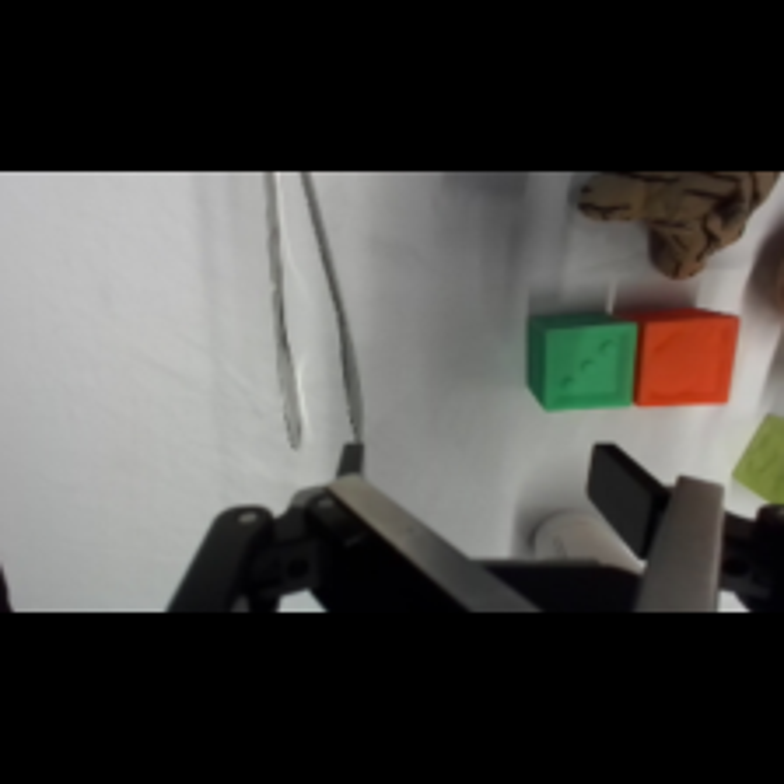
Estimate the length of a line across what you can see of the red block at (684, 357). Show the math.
Real size ≈ 5.6 cm
Opposite edges: (638, 357), (733, 357)
Size in pixels = 733 − 638 = 95 px
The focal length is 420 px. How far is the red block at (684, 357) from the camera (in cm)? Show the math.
Depth = focal length × real size ÷ size in pixels = 420 × 5.6 ÷ 95 = 24.8 cm
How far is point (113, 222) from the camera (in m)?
0.32
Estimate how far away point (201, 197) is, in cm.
30.5
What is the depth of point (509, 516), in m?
0.36
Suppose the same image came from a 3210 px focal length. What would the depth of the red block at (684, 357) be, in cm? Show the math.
Depth = focal length × real size ÷ size in pixels = 3210 × 5.6 ÷ 95 = 189.2 cm
